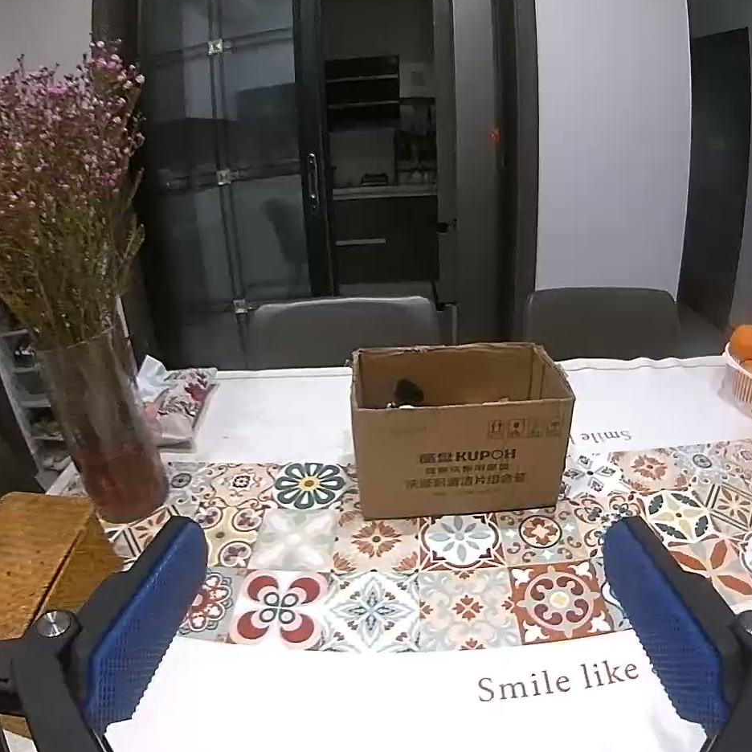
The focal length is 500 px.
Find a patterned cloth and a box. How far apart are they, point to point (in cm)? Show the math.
Patterned cloth: pixel (300, 570), depth ≈ 48.7 cm
Box: pixel (484, 443), depth ≈ 50.6 cm
Gap in the image plane ≈ 23.4 cm
Depth gap = 50.6 − 48.7 = 1.9 cm
Total distance = √(gap in the image plane² + depth gap²) = √(23.4² + 1.9²) = 23.5 cm
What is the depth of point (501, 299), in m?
1.87
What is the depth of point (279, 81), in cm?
143.8
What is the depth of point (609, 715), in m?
0.32
